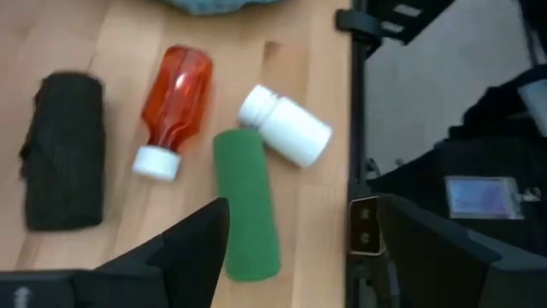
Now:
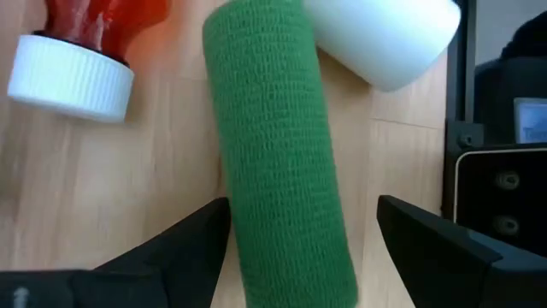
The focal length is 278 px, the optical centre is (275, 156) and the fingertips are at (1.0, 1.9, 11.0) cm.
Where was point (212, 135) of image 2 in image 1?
[213, 187]
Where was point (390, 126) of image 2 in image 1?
[311, 187]
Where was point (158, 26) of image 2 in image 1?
[192, 137]
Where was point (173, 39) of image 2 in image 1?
[198, 142]
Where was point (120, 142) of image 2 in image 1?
[168, 191]
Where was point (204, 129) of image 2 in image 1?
[210, 184]
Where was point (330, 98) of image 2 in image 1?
[277, 172]
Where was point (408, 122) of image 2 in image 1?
[322, 184]
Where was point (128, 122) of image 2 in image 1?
[173, 182]
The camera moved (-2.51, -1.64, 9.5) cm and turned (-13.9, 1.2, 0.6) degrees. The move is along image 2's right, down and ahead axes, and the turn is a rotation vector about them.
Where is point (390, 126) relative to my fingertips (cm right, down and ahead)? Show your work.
Match in image 1: (311, 187)
Lens distortion: small
With the camera's turn undone = (311, 187) rotated by (13.9, -1.2, -0.6) degrees = (305, 119)
Shift in x = 305 − 390 = -85 px
Pixels from centre = 305 − 275 = 30 px
Depth = (focal length × move right − pixels from centre × move ahead) / shift = (278 × (-2.51) − 30 × 9.5) / (-85) = (-697.78 − 285) / (-85) = -982.78 / (-85) = 11.6 cm
Right of the camera = (x − centre x) × depth / focal length = (390 − 275) × 11.6 / 278 = 4.8 cm
Down from the camera = (y − centre y) × depth / focal length = (126 − 156) × 11.6 / 278 = -1.3 cm
From the fingertips = (right, down, depth) − fingertips = (4.8, -1.3, 11.6) − (1.0, 1.9, 11.0) = (3.8, -3.2, 0.6) cm
Between the fingers? no
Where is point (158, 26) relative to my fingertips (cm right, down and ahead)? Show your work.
Match in image 1: (192, 137)
Lens distortion: small
With the camera's turn undone = (192, 137) rotated by (13.9, -1.2, -0.6) degrees = (181, 67)
Shift in y = 67 − 26 = 41 px
Pixels from centre = 67 − 156 = -89 px
Depth = (focal length × move down − pixels from centre × move ahead) / shift = (278 × (-1.64) − (-89) × 9.5) / 41 = (-455.92 − (-845.5)) / 41 = 389.58 / 41 = 9.5 cm
Right of the camera = (x − centre x) × depth / focal length = (158 − 275) × 9.5 / 278 = -4.0 cm
Down from the camera = (y − centre y) × depth / focal length = (26 − 156) × 9.5 / 278 = -4.4 cm
From the fingertips = (right, down, depth) − fingertips = (-4.0, -4.4, 9.5) − (1.0, 1.9, 11.0) = (-5.0, -6.3, -1.5) cm
Between the fingers? no
